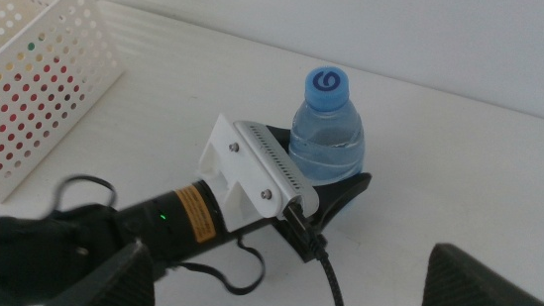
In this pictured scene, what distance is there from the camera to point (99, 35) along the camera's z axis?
53.5 centimetres

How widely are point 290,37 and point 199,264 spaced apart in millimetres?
312

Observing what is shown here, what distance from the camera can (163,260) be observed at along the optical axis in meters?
0.309

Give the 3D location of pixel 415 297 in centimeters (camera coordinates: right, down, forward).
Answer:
(12.2, 12.3, 38.5)

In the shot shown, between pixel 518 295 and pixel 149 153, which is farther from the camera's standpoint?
pixel 149 153

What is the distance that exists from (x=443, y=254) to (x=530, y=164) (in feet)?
1.317

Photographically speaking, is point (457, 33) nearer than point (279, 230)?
No

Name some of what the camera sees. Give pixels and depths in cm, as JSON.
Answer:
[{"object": "bottle", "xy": [327, 138], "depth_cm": 34.4}]

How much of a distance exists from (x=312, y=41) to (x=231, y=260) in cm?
29.5

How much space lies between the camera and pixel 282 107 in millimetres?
530

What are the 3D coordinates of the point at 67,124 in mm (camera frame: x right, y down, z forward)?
(-247, -35, 537)

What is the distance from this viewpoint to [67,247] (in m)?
0.265

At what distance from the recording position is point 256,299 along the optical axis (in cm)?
39.7

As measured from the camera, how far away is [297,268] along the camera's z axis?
1.346ft

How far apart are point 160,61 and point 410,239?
391mm

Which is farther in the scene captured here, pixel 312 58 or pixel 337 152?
pixel 312 58

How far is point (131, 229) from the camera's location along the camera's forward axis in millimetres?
303

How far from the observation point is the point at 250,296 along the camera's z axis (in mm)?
399
